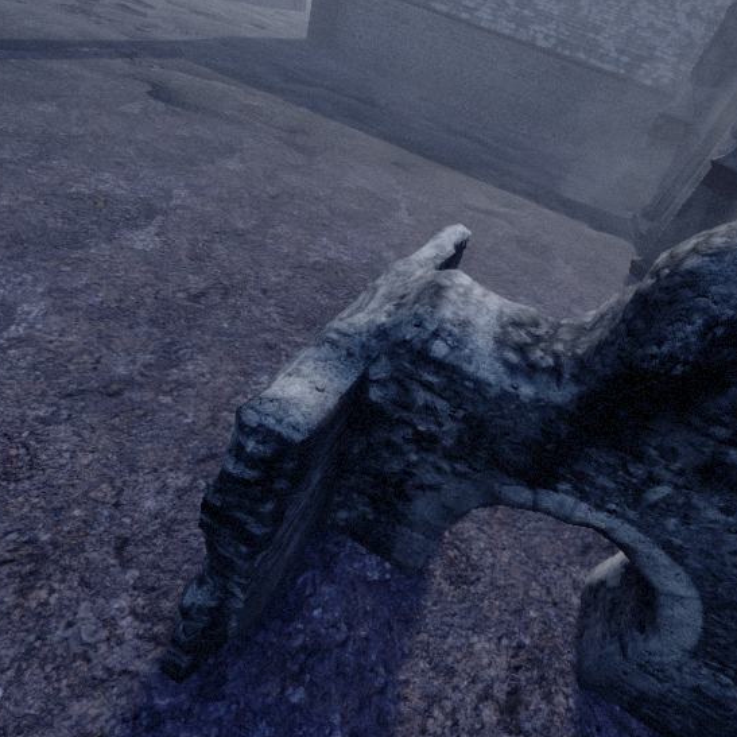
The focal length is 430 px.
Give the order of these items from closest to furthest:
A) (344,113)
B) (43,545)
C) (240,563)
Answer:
1. (240,563)
2. (43,545)
3. (344,113)

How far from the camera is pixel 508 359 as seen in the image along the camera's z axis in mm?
2089

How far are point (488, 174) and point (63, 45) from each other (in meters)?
11.3

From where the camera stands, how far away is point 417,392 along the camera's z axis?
2.18m

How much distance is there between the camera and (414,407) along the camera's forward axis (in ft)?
7.34

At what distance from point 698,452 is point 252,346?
384 centimetres

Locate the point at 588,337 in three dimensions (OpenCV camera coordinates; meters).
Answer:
(1.11, -0.15, 2.19)

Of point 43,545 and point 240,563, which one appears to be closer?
point 240,563

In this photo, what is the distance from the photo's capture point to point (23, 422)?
328 centimetres

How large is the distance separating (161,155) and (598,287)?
27.2 ft

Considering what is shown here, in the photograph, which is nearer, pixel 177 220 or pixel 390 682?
pixel 390 682

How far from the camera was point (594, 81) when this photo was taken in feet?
64.1

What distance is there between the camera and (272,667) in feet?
8.28

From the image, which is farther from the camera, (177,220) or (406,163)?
(406,163)

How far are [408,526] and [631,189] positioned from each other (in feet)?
52.4

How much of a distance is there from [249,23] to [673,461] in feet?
90.0

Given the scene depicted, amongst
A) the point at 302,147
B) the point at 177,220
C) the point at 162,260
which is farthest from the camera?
the point at 302,147

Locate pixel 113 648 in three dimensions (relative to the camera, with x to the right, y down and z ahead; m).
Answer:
(-1.44, 1.59, 2.40)

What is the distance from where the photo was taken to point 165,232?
18.9 ft

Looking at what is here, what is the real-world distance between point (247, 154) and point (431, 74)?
17.6m

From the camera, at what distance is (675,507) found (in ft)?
6.39

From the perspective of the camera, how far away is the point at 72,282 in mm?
4580

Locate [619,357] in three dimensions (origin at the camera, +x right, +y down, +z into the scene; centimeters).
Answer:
(103, -4, 178)
